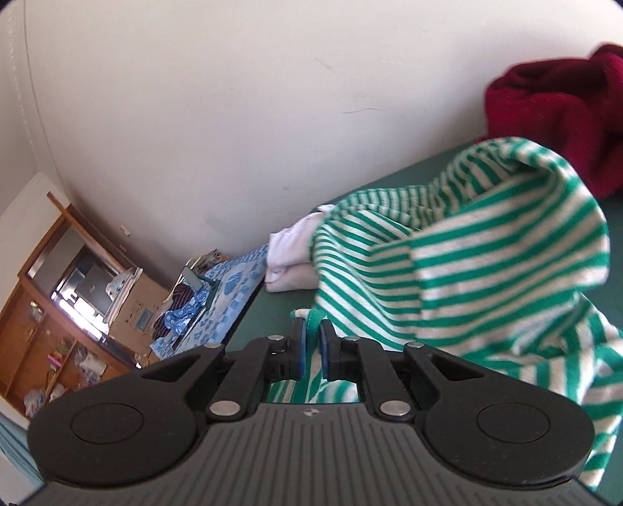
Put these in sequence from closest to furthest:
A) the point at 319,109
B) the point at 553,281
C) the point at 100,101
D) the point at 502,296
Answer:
the point at 553,281
the point at 502,296
the point at 319,109
the point at 100,101

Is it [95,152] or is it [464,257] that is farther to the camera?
[95,152]

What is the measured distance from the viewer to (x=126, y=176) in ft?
3.376

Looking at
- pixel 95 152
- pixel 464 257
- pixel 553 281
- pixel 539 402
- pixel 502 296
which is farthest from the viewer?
pixel 95 152

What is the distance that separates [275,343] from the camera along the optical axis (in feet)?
0.312

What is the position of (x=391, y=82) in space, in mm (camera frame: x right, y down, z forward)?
(125, -265, 385)

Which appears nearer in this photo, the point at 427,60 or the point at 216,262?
the point at 427,60

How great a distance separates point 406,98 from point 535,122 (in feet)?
0.811

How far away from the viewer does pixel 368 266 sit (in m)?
0.294

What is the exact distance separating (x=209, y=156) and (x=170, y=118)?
16.0 cm

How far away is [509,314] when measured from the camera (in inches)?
5.90

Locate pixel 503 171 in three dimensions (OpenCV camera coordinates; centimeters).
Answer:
(15.3, -6.4, 18.8)

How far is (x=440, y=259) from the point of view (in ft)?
0.725

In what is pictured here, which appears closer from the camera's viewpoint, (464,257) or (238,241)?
(464,257)

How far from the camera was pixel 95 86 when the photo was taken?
0.645 m

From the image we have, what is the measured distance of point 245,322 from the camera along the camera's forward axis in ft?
1.615

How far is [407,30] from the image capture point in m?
0.306

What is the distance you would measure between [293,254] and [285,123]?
28.1 centimetres

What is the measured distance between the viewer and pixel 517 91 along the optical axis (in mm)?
222

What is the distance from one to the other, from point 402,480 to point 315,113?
0.544m

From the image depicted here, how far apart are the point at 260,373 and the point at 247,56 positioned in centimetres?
55.1

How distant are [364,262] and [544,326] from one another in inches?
7.68

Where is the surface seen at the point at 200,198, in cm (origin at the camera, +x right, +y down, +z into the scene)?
(-36.7, -17.9, 90.4)
